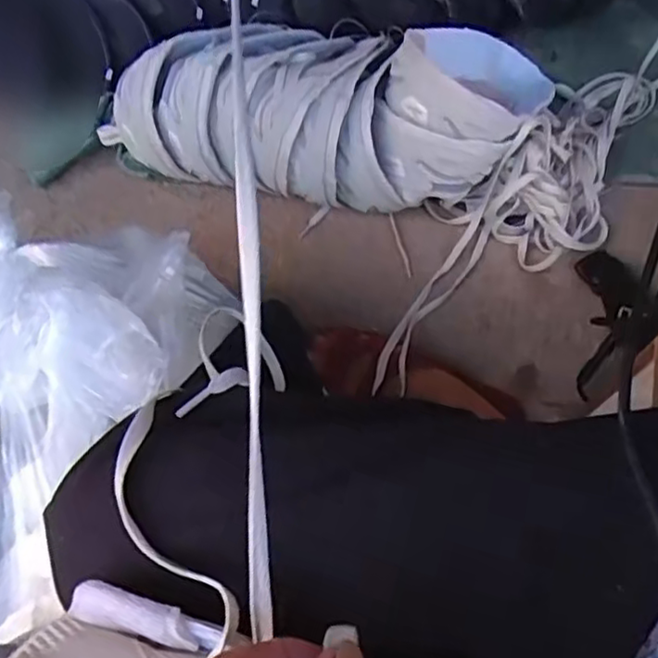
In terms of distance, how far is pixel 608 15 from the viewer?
719 millimetres

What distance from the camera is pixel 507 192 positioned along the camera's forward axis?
631 millimetres

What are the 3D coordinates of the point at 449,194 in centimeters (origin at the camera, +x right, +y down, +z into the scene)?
(11.0, -12.4, 61.5)

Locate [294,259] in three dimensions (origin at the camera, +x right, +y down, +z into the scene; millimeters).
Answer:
(-35, -70, 674)

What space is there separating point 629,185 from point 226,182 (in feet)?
1.33

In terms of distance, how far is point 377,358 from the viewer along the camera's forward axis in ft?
1.96

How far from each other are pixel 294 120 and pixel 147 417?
0.38m

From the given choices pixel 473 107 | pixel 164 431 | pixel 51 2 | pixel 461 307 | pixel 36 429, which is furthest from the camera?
pixel 51 2

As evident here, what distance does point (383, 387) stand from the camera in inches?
22.31

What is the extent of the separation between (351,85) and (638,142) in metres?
0.31

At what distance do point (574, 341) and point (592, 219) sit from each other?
0.427 feet

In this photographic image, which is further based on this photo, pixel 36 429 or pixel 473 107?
pixel 473 107

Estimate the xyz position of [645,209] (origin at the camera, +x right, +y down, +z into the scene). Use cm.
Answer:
(31.9, -12.0, 67.6)

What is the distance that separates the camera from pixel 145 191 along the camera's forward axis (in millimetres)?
725

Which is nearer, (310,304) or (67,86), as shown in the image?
(310,304)

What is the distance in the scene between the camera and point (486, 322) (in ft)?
2.10

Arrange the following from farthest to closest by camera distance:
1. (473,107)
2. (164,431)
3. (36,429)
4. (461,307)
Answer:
1. (461,307)
2. (473,107)
3. (36,429)
4. (164,431)

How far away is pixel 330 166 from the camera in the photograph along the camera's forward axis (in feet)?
2.04

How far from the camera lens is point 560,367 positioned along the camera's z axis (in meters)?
0.62

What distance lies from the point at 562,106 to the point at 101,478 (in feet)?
2.05

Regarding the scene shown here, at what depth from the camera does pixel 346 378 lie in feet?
1.89

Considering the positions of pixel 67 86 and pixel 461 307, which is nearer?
pixel 461 307

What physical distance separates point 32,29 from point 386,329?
51.0cm
